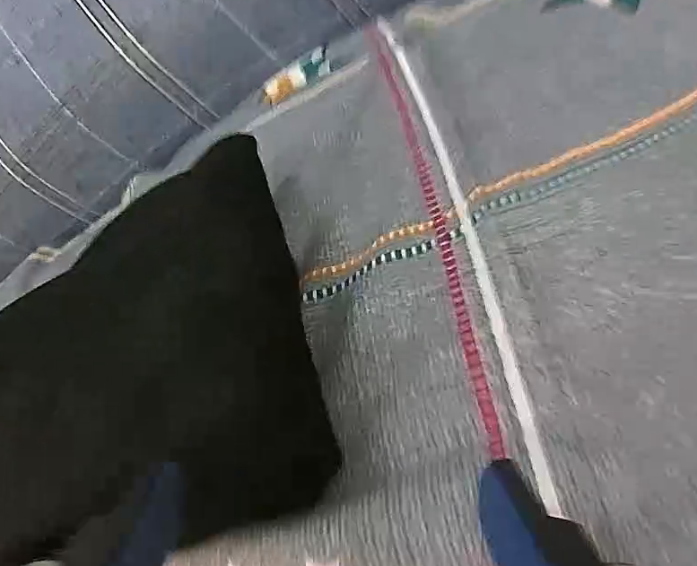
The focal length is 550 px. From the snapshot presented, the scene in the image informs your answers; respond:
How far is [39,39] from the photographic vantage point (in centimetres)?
39.2

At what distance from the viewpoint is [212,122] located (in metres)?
0.455

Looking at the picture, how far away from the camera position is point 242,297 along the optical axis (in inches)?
6.88

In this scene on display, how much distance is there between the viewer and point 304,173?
0.287 meters

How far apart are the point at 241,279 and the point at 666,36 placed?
21.9cm

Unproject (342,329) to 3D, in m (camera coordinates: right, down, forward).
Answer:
(-0.002, 0.017, 0.204)

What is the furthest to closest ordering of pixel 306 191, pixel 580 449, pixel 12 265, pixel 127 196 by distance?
1. pixel 12 265
2. pixel 127 196
3. pixel 306 191
4. pixel 580 449

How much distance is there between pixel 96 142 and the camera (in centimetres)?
44.4

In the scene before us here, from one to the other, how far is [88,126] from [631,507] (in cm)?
47.8

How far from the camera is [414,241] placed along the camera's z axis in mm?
209

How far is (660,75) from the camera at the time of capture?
0.195 m

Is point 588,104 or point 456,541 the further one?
point 588,104

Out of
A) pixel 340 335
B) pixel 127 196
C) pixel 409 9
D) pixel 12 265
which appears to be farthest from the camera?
pixel 12 265

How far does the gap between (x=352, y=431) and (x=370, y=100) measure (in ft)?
0.637

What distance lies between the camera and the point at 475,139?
0.227 m

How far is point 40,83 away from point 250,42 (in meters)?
0.191

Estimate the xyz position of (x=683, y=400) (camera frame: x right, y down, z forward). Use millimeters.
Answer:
(93, 31, 130)

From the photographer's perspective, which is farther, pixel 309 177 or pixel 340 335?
pixel 309 177

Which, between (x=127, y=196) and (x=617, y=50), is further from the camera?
(x=127, y=196)

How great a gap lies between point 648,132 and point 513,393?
0.115 metres

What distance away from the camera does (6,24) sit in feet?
1.254

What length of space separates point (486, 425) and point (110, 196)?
0.433 meters

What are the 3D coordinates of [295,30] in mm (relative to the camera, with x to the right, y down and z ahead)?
(-41, -207, 417)
